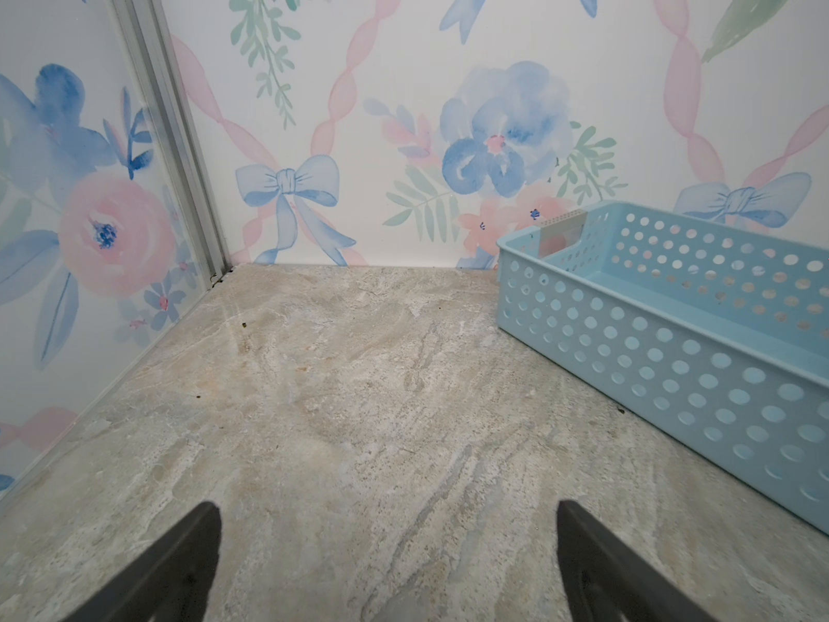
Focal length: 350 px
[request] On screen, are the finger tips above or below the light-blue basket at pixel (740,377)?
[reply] below
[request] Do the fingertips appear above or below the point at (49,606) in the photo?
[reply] above
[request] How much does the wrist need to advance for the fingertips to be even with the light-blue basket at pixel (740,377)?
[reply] 99 mm
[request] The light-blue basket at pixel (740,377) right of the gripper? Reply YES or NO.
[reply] YES
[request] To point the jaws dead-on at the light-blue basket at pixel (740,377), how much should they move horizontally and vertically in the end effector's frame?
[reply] right 199 mm, down 30 mm
